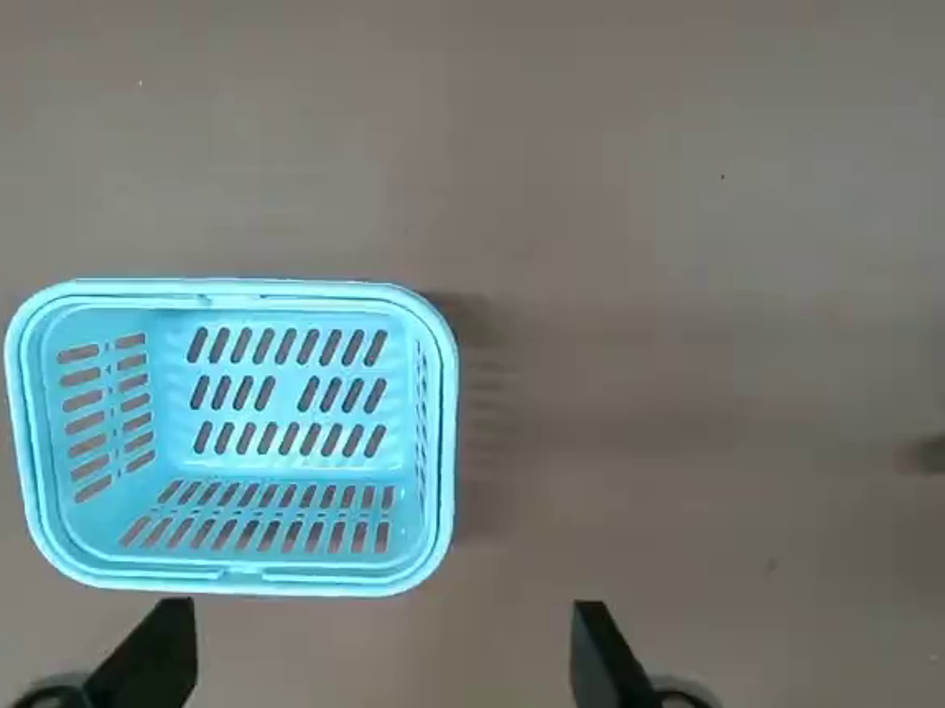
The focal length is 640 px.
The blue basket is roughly 13in across.
